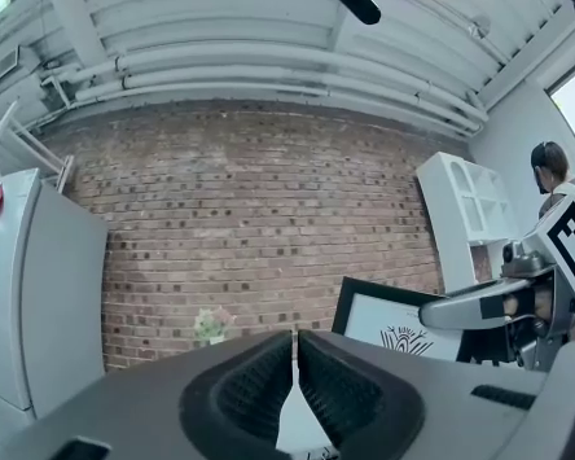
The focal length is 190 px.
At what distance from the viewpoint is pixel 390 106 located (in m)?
1.534

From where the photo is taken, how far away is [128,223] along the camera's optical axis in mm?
1022

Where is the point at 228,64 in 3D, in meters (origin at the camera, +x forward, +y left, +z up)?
(1.231, 0.464, 1.277)

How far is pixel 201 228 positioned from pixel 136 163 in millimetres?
708

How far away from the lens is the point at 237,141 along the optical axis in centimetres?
131.1

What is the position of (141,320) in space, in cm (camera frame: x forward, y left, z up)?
(87.9, 79.9, -48.7)

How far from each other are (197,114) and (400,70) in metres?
1.866

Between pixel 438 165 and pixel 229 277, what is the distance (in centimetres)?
163.6

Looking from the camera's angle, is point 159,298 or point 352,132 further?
point 352,132

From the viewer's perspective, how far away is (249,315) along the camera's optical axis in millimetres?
987

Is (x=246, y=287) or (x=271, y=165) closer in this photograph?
(x=246, y=287)

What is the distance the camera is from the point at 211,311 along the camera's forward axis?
29.32 inches

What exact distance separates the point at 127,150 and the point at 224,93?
883mm

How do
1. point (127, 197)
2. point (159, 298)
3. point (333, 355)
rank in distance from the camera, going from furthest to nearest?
point (127, 197), point (159, 298), point (333, 355)

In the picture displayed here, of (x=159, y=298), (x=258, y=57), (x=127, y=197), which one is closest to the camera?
(x=159, y=298)

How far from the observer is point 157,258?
0.994 m

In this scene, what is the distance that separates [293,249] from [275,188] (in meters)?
0.409

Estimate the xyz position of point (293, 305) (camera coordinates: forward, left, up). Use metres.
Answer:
(1.040, -0.030, -0.416)

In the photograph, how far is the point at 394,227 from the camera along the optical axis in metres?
1.301

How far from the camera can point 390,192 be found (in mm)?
1392

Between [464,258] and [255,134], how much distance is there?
1700 millimetres

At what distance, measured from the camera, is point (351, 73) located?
133.9cm

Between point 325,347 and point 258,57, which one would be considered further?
point 258,57
